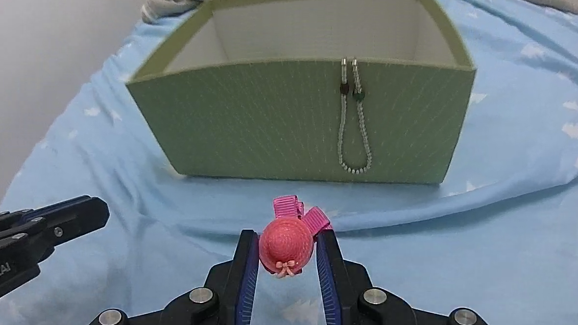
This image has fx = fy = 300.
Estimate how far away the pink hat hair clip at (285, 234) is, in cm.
12.4
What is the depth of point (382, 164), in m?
0.213
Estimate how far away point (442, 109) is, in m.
0.166
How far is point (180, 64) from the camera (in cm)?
27.3
